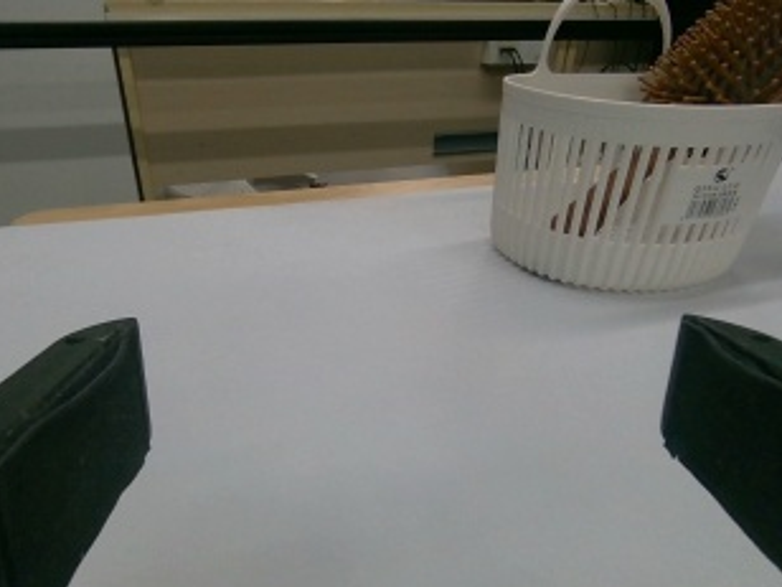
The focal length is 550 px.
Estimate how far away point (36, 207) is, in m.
1.289
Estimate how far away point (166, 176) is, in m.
1.392
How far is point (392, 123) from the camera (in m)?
1.501
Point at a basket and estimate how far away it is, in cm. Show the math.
Pixel: (636, 179)
Endpoints: (501, 115), (752, 218)
Apparent span = sqrt((752 - 501)^2 + (218 - 115)^2) = 271 px
Physical span ≈ 14.5 cm
Depth = focal length * physical span / apparent span = 550 * 14.5 / 271 = 29.4 cm
